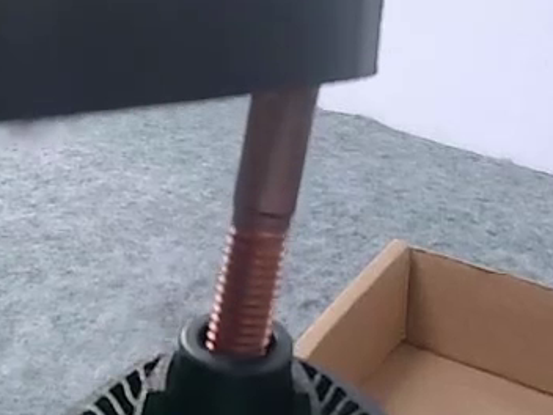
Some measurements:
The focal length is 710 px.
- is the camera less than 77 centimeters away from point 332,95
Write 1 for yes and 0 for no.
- 1
